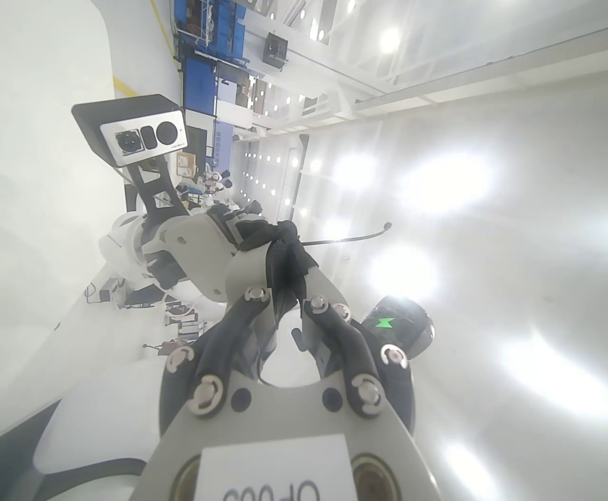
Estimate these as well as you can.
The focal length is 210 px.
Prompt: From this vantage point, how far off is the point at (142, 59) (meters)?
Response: 2.70 m

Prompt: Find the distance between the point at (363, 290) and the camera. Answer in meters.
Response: 5.09 m

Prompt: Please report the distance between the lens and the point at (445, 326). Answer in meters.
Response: 3.91 m

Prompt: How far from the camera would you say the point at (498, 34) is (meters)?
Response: 3.10 m

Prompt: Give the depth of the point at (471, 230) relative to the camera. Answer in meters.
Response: 3.61 m

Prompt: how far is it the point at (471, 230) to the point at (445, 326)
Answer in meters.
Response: 1.78 m

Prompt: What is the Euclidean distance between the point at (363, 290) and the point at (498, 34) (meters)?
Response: 4.79 m

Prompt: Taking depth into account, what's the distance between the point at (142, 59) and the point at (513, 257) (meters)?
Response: 5.89 m

